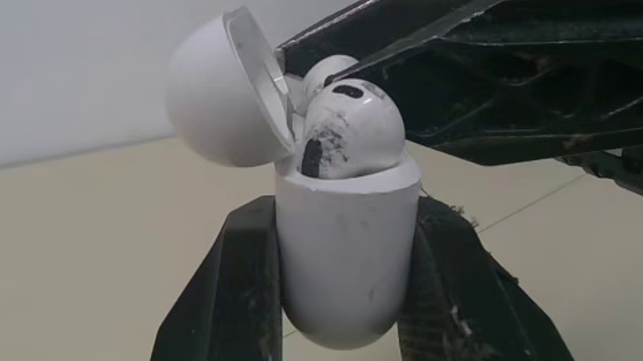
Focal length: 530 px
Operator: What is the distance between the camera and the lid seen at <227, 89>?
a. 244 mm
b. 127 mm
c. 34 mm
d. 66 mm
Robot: d
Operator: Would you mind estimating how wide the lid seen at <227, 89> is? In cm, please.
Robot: 1.7 cm
